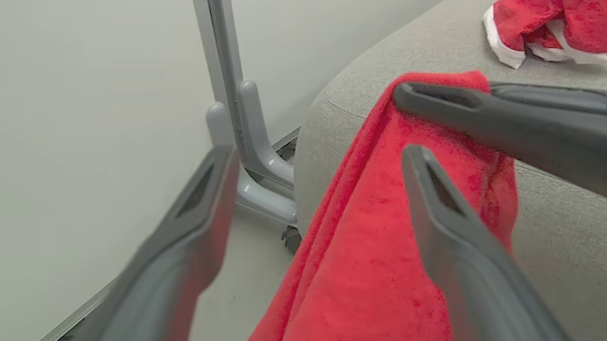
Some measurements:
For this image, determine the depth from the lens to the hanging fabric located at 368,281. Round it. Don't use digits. Five inches.
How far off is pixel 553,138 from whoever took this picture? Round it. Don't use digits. Five inches.
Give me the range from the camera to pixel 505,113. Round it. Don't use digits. Five inches.
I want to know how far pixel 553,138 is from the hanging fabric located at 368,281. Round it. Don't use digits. Three inches.
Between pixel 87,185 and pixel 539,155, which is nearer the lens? Pixel 539,155.
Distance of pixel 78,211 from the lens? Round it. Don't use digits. Twenty-two inches.
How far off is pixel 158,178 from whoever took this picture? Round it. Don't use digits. Twenty-five inches.
